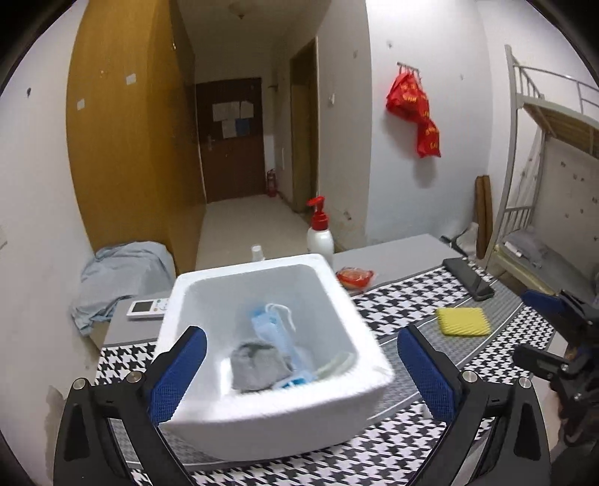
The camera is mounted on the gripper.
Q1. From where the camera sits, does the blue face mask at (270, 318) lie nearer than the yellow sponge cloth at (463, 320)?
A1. Yep.

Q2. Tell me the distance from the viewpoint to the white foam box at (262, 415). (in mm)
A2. 114 millimeters.

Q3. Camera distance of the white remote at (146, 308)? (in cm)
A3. 39.3 centimeters.

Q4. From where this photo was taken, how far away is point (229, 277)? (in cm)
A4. 24.7 centimeters.

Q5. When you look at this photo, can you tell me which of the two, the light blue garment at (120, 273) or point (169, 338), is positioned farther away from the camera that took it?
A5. The light blue garment at (120, 273).

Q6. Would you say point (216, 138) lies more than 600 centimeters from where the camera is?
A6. Nope.

